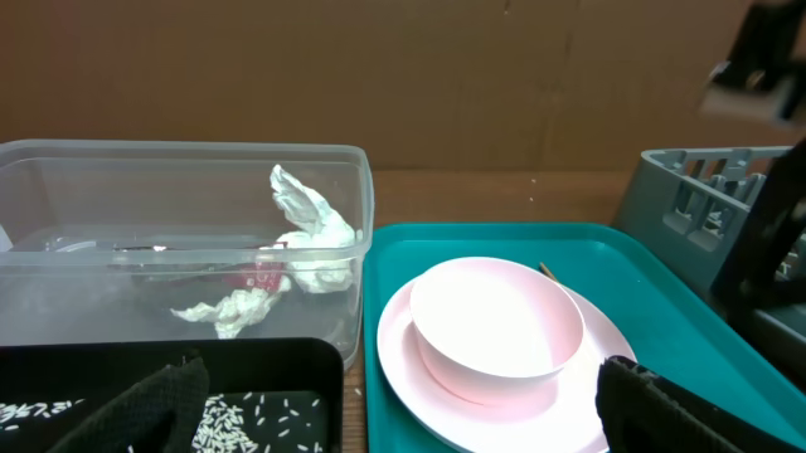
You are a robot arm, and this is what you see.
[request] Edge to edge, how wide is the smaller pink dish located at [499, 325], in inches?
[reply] 4.4 in
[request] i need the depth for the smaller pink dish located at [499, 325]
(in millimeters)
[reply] 326 mm
